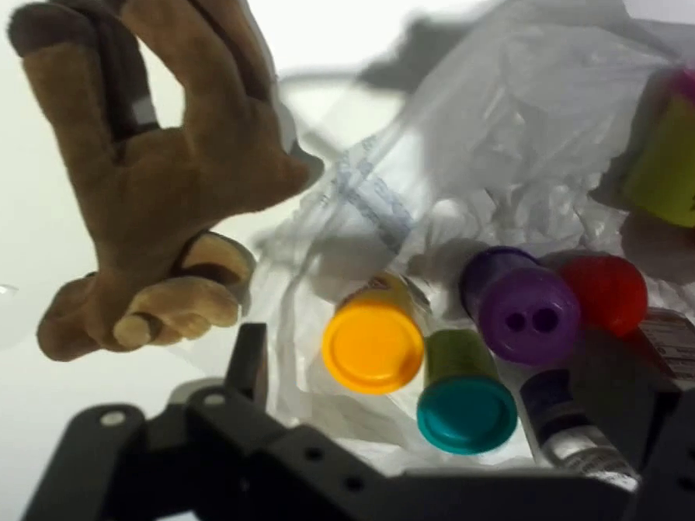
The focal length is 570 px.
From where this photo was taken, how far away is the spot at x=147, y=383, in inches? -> It's 15.0 inches away.
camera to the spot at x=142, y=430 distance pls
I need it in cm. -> It's about 10.3 centimetres away.
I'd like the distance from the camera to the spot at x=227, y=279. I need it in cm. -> 30.4 centimetres from the camera.
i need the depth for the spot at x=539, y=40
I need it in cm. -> It's roughly 24.4 centimetres from the lens.
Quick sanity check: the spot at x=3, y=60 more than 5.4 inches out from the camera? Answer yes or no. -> Yes
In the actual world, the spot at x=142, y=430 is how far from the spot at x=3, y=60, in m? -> It comes to 0.269 metres.
